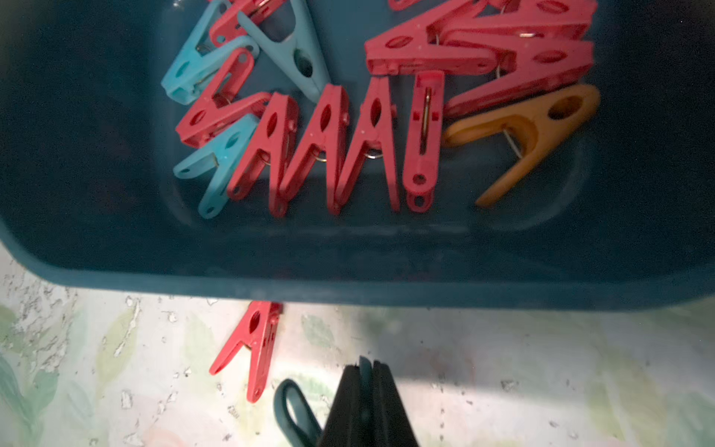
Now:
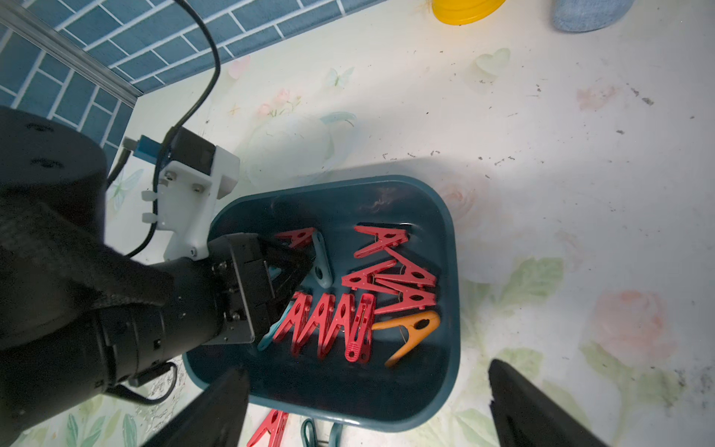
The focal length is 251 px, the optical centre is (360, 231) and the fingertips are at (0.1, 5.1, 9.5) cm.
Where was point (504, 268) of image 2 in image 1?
out of view
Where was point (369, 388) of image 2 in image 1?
[442, 249]
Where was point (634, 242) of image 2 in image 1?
out of view
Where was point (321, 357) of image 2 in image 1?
[335, 209]
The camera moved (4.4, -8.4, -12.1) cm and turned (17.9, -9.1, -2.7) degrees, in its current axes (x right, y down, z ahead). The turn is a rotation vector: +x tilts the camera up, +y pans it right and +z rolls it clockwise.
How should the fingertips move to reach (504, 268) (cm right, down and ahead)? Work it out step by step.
Match in image 1: out of view, so can't triangulate
Depth by eye ≈ 21.5 cm
Right of the camera ≈ 12.2 cm
Down from the camera ≈ 2.9 cm
From the fingertips = (right, down, depth) - fingertips = (12.2, 2.9, 21.5) - (0.1, 5.1, 9.5) = (12.1, -2.2, 12.0) cm
Between the fingers? no
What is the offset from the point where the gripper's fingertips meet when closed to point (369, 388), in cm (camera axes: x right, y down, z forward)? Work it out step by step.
Match in image 1: (442, 249)
Lens distortion: small
With the camera's turn undone = (442, 249) rotated by (-17.9, 9.1, 2.7) degrees = (495, 343)
Shift in x = 495 - 369 = 126 px
Pixels from centre = 495 - 360 = 135 px
Depth = (focal length · move right - pixels from centre · move ahead) / shift = (251 · 4.4 - 135 · (-12.1)) / 126 = (1104.4 - (-1633.5)) / 126 = 2737.9 / 126 = 21.7 cm
Right of the camera ≈ 0.8 cm
Down from the camera ≈ 12.6 cm
From the fingertips = (right, down, depth) - fingertips = (0.8, 12.6, 21.7) - (0.1, 5.1, 9.5) = (0.7, 7.5, 12.2) cm
Between the fingers? no
